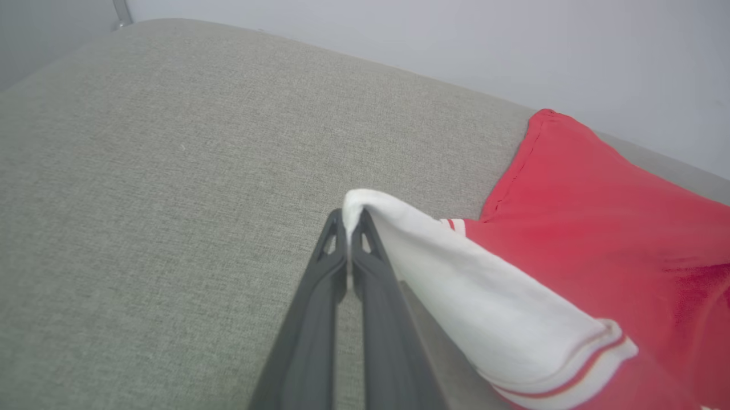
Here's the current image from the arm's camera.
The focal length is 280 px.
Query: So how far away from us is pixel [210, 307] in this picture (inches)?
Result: about 5.9in
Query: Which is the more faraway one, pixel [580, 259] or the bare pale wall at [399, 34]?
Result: the bare pale wall at [399, 34]
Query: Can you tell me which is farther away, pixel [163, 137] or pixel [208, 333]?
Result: pixel [163, 137]
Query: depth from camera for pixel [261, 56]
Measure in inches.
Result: about 12.6in
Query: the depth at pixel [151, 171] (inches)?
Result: about 7.5in
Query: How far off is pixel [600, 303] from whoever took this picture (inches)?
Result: about 7.4in
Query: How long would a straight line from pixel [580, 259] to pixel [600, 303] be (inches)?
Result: about 1.3in
